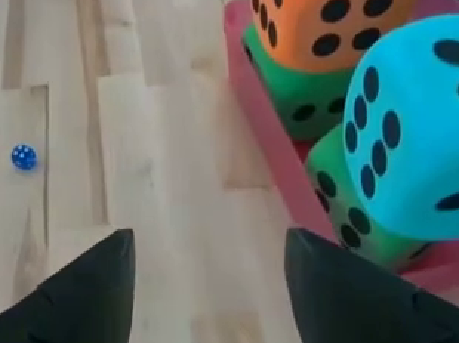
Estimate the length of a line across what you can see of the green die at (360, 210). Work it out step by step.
True span ~ 8.5 cm
Endpoints: (312, 148), (403, 267)
Span in the image = sqrt((403 - 312)**2 + (267 - 148)**2) = 150 px
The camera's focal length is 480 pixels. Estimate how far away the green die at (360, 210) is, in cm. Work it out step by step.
Distance = focal length * true span / span in the image = 480 * 8.5 / 150 = 27.2 cm
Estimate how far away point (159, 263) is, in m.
0.324
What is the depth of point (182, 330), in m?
0.296
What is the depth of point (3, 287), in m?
0.317
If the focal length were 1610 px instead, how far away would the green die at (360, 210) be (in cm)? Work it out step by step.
Distance = focal length * true span / span in the image = 1610 * 8.5 / 150 = 91.2 cm
